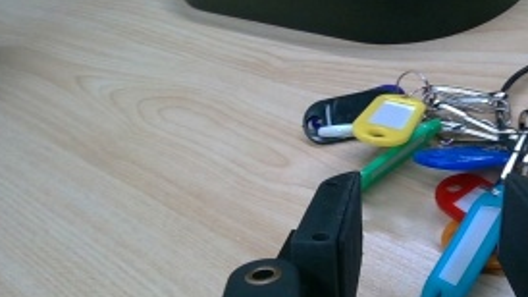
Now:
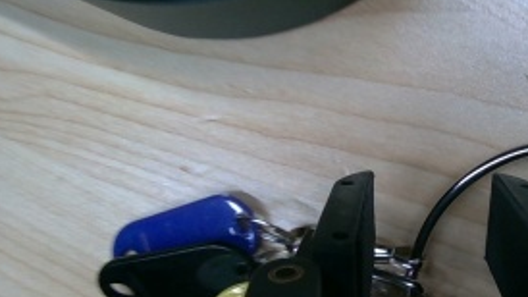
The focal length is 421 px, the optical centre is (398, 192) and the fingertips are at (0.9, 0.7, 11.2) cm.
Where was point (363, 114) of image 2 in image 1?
[470, 62]
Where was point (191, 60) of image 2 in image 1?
[382, 51]
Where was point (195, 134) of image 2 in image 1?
[377, 73]
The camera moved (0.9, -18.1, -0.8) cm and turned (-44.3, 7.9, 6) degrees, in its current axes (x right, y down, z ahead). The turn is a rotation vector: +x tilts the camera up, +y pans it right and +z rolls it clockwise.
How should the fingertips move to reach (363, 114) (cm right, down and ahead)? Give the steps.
In image 1: (470, 62)
Lens distortion: small
Without the rotation = (470, 62) rotated by (44.3, -7.9, -6) degrees = (392, -585)
Parallax in y = -585 - 114 = -699 px
Pixels from centre = -585 - 192 = -777 px
Depth = (focal length * move down - pixels from centre * move ahead) / parallax = (421 * (-18.1) - (-777) * (-0.8)) / (-699) = (-7620.1 - 621.6) / (-699) = -8241.7 / (-699) = 11.8 cm
Right of the camera = (x - centre x) * depth / focal length = (363 - 398) * 11.8 / 421 = -1.0 cm
Down from the camera = (y - centre y) * depth / focal length = (114 - 192) * 11.8 / 421 = -2.2 cm
Offset = (right, down, depth) - fingertips = (-1.0, -2.2, 11.8) - (0.9, 0.7, 11.2) = (-1.9, -2.9, 0.6) cm
Is that point where the fingertips would close? no
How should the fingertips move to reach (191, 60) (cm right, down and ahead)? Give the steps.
In image 1: (382, 51)
Lens distortion: small
Without the rotation = (382, 51) rotated by (44.3, -7.9, -6) degrees = (206, -634)
Parallax in y = -634 - 60 = -694 px
Pixels from centre = -634 - 192 = -826 px
Depth = (focal length * move down - pixels from centre * move ahead) / parallax = (421 * (-18.1) - (-826) * (-0.8)) / (-694) = (-7620.1 - 660.8) / (-694) = -8280.9 / (-694) = 11.9 cm
Right of the camera = (x - centre x) * depth / focal length = (191 - 398) * 11.9 / 421 = -5.9 cm
Down from the camera = (y - centre y) * depth / focal length = (60 - 192) * 11.9 / 421 = -3.7 cm
Offset = (right, down, depth) - fingertips = (-5.9, -3.7, 11.9) - (0.9, 0.7, 11.2) = (-6.8, -4.4, 0.7) cm
Is that point where the fingertips would close? no
